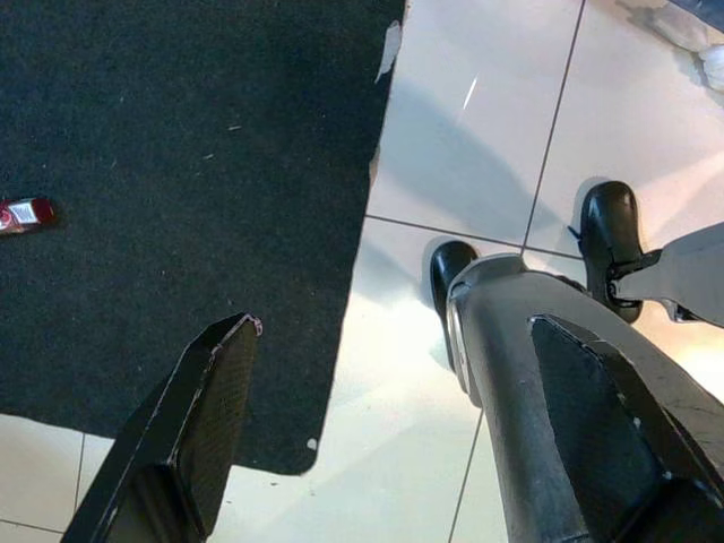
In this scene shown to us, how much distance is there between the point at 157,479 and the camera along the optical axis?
66 millimetres

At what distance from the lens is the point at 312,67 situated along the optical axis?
58.9 cm

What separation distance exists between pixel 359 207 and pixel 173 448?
54.8 centimetres

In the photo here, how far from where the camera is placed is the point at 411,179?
59.9 centimetres

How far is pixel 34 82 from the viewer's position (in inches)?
24.21

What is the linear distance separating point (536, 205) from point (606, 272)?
0.402ft

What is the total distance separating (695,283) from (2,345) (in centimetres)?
85.8

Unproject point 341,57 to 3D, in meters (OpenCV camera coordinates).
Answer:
(-0.028, -0.270, 0.586)

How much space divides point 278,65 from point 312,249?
243mm

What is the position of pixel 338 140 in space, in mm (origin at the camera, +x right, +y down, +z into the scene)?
(-31, -164, 596)

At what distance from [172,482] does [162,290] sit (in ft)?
2.01

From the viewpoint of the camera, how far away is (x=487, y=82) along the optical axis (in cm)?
58.6

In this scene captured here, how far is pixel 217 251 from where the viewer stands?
24.29 inches

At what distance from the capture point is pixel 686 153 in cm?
58.4

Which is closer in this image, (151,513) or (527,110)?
(151,513)

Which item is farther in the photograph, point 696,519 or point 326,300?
point 326,300

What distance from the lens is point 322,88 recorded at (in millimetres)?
591

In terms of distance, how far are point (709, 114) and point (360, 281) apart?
49.8cm

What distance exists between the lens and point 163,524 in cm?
7.1

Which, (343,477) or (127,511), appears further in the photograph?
(343,477)

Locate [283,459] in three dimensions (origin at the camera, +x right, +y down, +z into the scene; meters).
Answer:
(-0.114, 0.277, 0.649)
